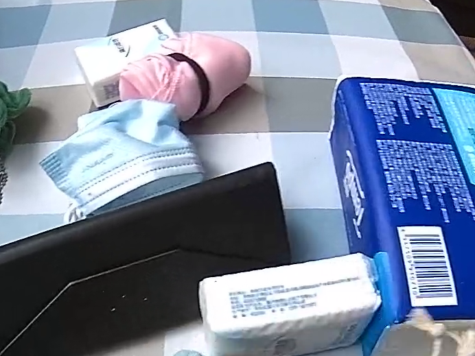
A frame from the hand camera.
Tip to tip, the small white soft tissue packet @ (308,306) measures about 7.2 centimetres.
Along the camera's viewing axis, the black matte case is 22.4 centimetres out.
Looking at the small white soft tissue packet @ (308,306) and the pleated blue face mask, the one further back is the pleated blue face mask.
